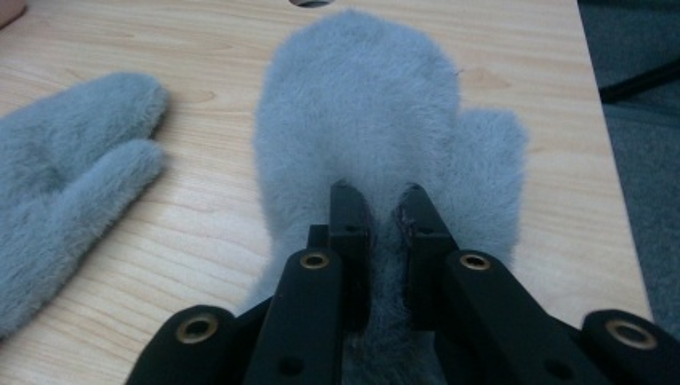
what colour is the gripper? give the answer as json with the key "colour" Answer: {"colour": "black"}
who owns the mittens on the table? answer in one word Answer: unknown
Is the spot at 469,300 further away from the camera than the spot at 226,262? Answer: No
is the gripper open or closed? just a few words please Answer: partly open
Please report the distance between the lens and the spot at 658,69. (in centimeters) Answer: 97.5 cm
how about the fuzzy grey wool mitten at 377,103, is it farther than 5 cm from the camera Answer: Yes
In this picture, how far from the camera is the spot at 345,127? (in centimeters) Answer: 11.1 cm
